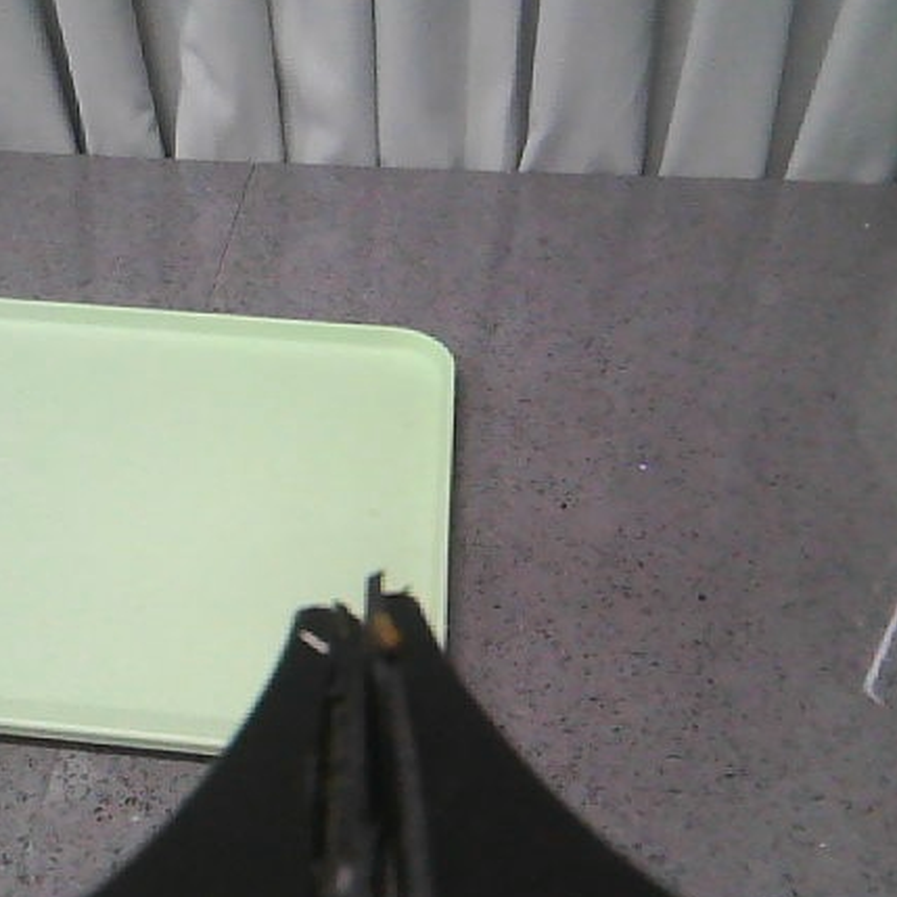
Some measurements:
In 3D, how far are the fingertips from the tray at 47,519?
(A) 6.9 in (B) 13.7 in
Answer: B
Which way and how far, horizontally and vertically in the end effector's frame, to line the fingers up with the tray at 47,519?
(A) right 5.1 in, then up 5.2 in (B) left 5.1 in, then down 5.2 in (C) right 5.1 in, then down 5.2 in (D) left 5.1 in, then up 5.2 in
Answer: B
